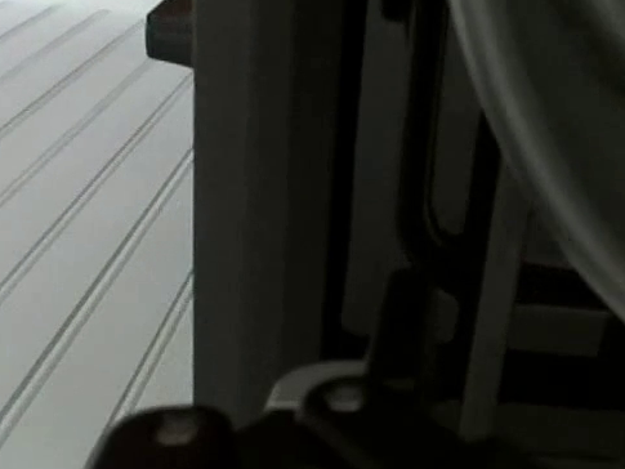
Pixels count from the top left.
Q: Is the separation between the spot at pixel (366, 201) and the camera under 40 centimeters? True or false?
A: true
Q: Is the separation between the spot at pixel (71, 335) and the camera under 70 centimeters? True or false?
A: true
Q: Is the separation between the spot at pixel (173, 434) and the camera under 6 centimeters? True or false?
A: false
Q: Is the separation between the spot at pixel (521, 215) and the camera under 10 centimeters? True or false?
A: false
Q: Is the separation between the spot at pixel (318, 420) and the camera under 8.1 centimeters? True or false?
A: false
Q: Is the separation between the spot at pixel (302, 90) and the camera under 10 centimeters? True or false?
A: false
